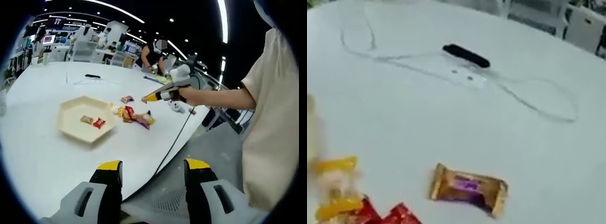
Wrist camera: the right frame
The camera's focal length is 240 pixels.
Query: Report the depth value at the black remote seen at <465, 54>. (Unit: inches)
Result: 20.1 inches.
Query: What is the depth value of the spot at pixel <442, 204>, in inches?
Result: 9.5 inches.
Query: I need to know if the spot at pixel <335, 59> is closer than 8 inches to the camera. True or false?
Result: False.
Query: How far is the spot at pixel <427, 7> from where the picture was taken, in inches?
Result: 34.2 inches.
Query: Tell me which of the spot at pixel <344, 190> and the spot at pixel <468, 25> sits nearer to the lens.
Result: The spot at pixel <344, 190>.
